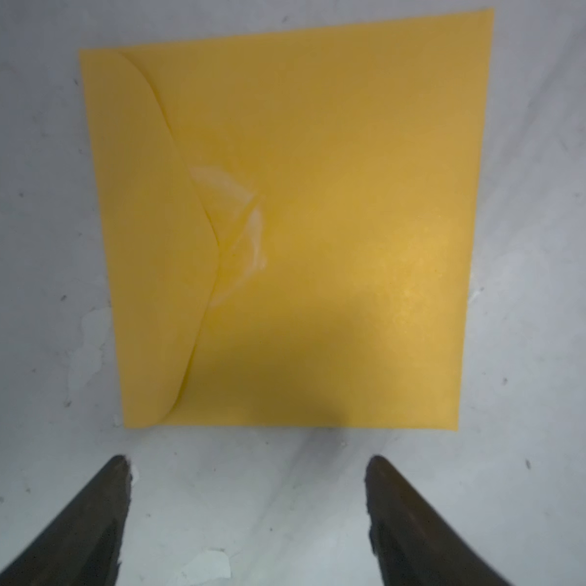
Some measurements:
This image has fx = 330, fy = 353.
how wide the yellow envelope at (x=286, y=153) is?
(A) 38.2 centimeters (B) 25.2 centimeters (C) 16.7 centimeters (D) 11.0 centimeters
D

